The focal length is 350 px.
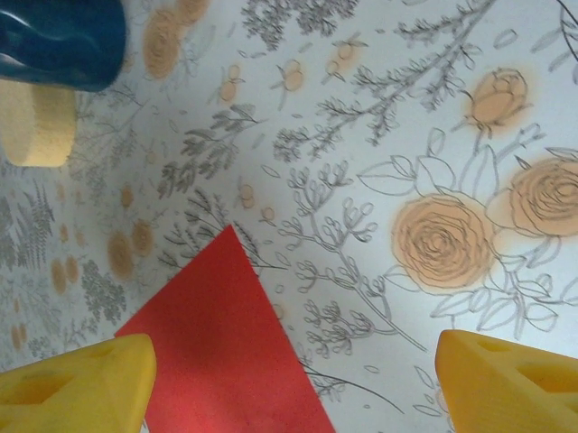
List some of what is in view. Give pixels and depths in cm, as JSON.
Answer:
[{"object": "sheet", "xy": [226, 353], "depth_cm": 22.6}]

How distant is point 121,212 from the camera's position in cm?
29.2

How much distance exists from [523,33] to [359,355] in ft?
0.477

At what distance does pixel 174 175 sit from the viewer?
243mm

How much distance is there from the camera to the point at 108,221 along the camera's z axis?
12.05 inches

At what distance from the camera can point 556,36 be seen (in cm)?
11.3

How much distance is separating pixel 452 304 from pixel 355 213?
5.6 centimetres

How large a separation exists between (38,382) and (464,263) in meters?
0.136

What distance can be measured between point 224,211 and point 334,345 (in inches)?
3.94

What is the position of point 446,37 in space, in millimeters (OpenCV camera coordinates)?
(59, -68, 133)

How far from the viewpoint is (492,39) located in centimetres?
12.4

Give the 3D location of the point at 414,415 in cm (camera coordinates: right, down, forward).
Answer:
(5.4, 8.8, 15.4)

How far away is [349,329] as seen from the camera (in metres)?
0.170

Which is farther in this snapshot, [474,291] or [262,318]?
[262,318]

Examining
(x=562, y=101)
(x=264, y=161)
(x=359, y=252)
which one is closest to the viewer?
(x=562, y=101)

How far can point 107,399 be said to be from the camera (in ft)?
0.234

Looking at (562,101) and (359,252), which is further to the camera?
(359,252)

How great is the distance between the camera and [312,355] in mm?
185
